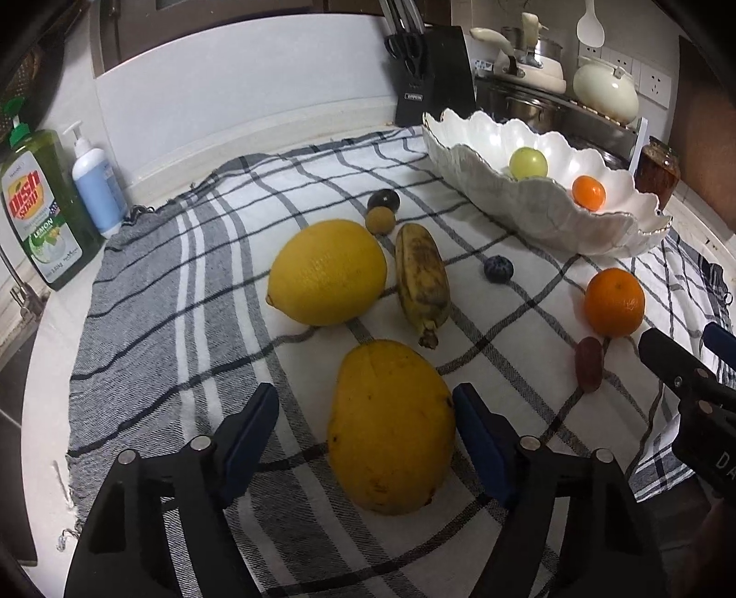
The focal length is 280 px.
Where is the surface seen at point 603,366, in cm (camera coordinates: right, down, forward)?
(14.8, 3.4, 12.6)

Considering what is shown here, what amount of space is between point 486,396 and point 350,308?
8.0 centimetres

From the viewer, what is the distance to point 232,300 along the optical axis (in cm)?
17.6

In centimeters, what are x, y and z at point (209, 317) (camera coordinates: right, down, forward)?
(-10.2, 0.3, 16.7)

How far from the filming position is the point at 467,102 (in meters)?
0.417

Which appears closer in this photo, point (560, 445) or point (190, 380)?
point (560, 445)

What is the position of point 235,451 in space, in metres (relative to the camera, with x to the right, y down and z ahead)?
(-0.037, 0.040, 0.069)

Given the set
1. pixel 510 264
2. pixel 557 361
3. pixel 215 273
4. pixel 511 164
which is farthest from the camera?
pixel 511 164

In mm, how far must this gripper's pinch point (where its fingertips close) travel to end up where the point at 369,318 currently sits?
44

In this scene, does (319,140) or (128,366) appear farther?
(319,140)

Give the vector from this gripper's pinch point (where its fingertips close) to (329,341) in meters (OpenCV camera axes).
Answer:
(-0.019, -0.019, 0.022)

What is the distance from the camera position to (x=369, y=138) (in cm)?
37.7

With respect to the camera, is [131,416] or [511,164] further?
[511,164]

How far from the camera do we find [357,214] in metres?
0.237

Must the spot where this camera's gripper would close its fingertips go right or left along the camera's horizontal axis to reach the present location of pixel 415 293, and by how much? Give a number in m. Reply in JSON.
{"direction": "right", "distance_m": 0.026}

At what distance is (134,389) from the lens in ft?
0.426

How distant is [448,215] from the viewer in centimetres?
23.2

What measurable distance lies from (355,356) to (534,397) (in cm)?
9.5

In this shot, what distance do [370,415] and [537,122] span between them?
64.3 centimetres

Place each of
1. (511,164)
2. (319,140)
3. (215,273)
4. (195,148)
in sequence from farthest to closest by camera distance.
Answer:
(319,140) → (195,148) → (511,164) → (215,273)

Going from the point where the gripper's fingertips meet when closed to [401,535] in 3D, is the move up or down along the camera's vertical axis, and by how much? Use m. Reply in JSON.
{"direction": "down", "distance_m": 0.055}

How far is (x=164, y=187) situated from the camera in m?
0.327

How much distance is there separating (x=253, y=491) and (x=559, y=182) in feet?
1.442

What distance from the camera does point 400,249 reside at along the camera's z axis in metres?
0.169

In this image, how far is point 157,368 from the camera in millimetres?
140

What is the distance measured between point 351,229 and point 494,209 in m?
0.130

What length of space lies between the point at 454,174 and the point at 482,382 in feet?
0.552
